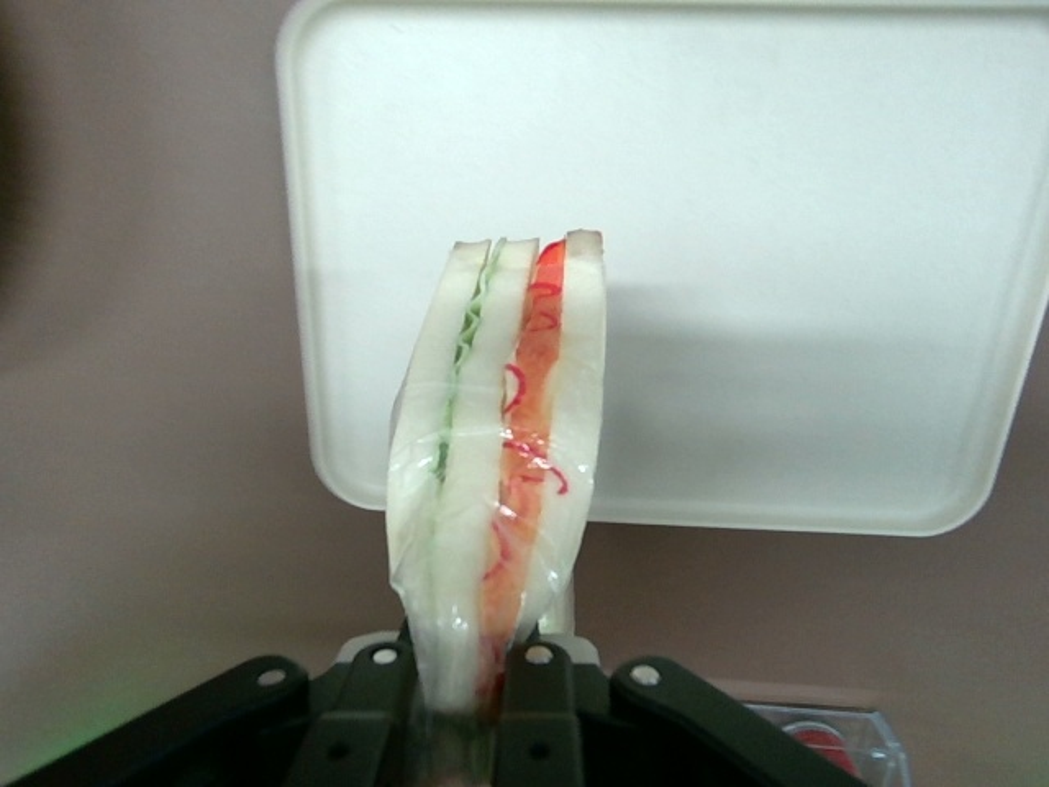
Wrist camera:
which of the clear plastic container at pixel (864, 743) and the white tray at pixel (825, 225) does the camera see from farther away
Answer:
the clear plastic container
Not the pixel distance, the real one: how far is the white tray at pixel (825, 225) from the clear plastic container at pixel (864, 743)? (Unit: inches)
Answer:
approximately 13.5 inches
